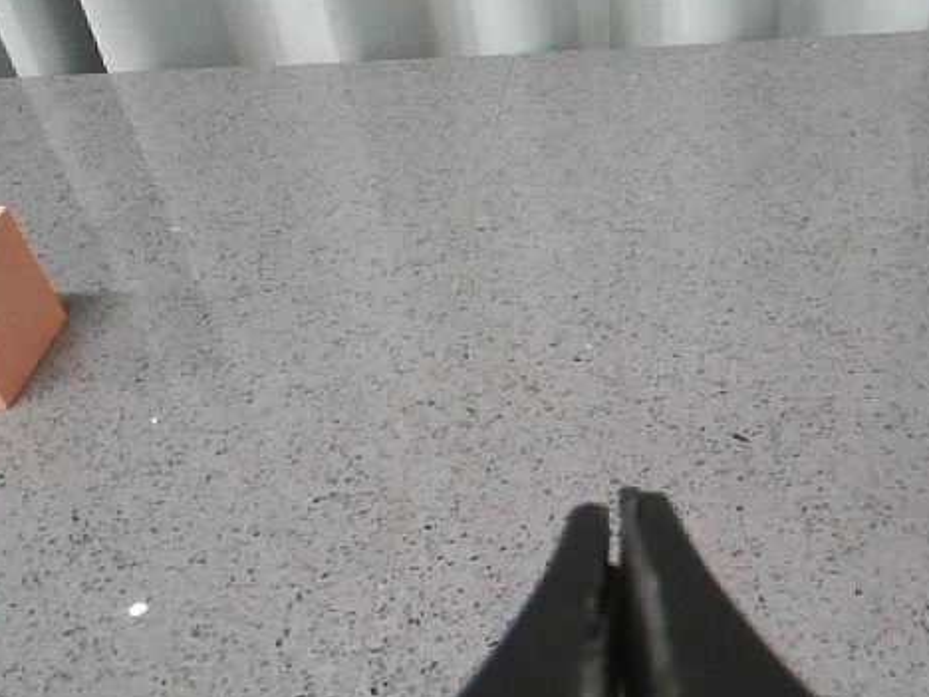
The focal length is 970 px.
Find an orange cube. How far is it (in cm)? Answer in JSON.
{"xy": [20, 316], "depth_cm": 41.5}
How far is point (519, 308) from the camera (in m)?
0.434
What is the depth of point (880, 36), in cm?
63.7
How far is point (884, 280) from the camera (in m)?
0.434
